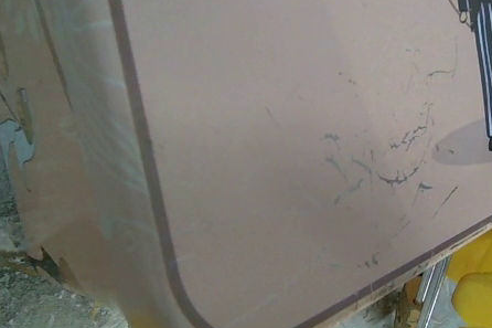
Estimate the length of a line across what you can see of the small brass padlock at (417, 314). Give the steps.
Physical size ≈ 1.7 cm
Endpoints: (396, 307), (431, 319)
Apparent size = √((431 - 396)² + (319 - 307)²) = 37 px
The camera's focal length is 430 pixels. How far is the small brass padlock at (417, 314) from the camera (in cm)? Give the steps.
Depth = focal length · physical size / apparent size = 430 · 1.7 / 37 = 19.8 cm
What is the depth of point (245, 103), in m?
0.06
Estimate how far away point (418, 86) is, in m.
0.09
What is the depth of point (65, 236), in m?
0.08
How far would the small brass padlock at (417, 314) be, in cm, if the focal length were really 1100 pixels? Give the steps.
Depth = focal length · physical size / apparent size = 1100 · 1.7 / 37 = 50.5 cm
